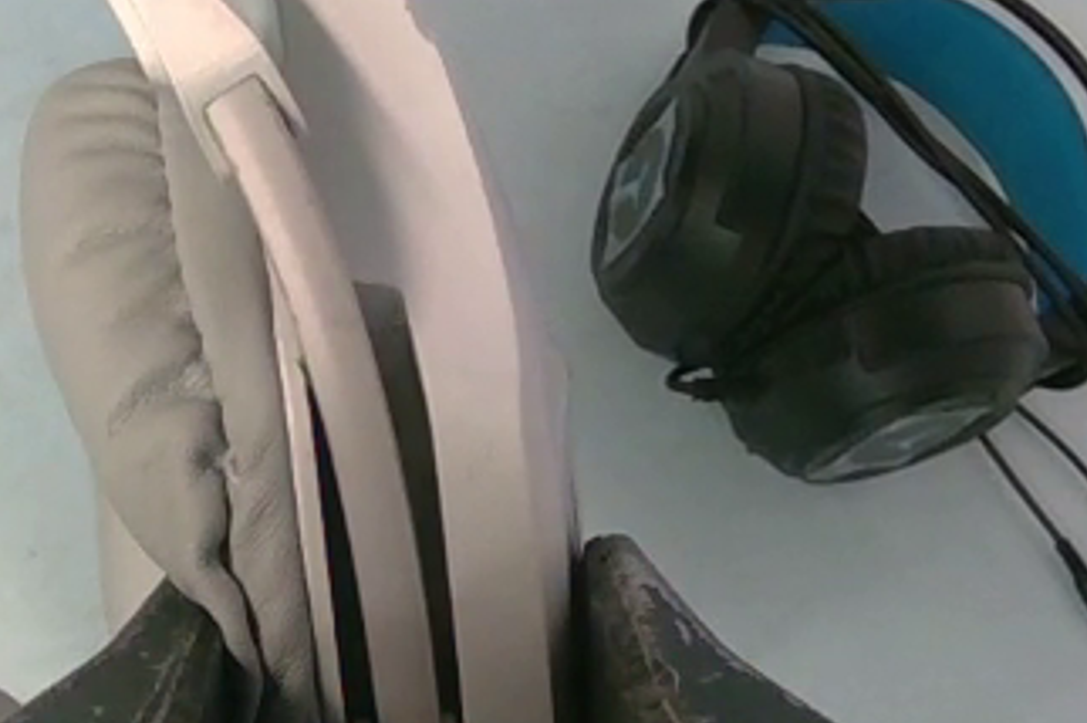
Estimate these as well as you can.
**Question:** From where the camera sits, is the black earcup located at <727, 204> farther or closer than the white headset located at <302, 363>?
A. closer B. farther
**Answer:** B.

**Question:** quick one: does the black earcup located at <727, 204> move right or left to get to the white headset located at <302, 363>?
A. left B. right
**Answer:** A.

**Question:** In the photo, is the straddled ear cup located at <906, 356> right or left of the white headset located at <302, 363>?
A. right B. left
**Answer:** A.

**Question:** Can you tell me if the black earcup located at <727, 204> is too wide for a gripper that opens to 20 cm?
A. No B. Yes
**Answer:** A.

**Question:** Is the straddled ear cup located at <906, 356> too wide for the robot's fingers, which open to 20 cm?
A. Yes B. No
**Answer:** B.

